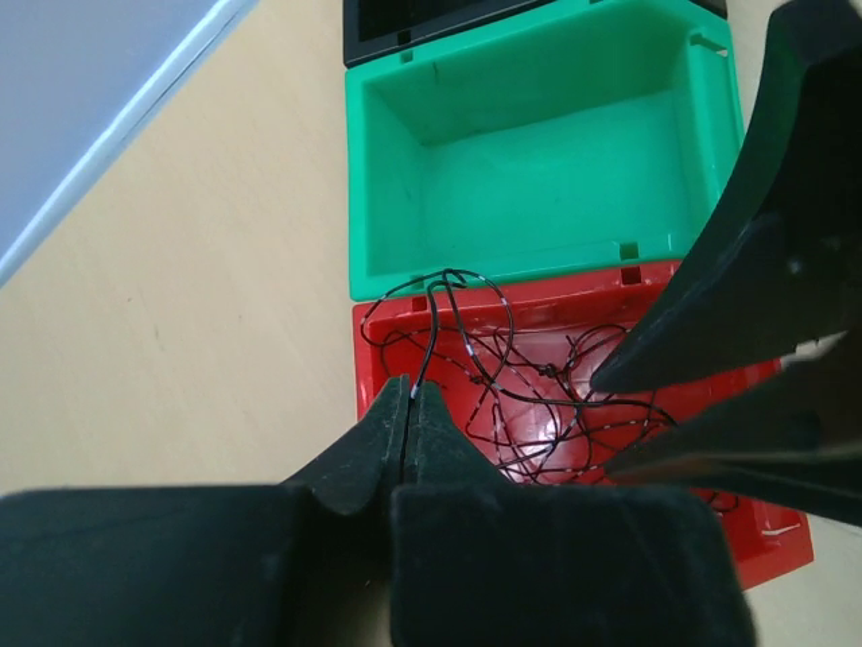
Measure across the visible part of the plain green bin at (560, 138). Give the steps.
True span ≈ 17.8 cm
Opposite edges: (349, 164), (740, 115)
Apparent span = √((740 − 349)² + (164 − 115)²) = 394 px
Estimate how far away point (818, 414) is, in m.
0.099
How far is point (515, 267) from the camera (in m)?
0.217
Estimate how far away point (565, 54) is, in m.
0.245
